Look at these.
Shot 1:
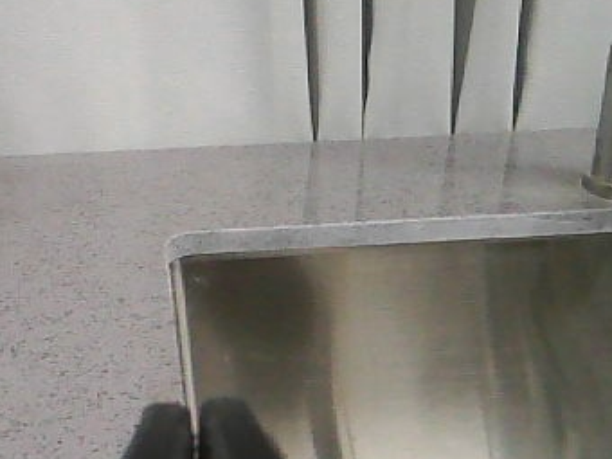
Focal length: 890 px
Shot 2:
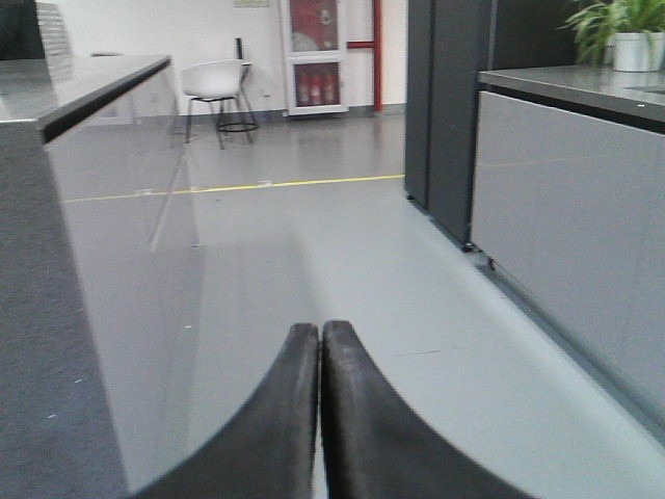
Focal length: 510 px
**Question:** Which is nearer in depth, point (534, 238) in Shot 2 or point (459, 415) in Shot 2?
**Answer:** point (459, 415) in Shot 2

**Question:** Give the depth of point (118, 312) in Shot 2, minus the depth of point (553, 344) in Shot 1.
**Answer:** 0.379 m

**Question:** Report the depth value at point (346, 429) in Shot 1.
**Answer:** about 0.571 m

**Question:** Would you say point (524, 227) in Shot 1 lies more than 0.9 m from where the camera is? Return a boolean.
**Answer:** false

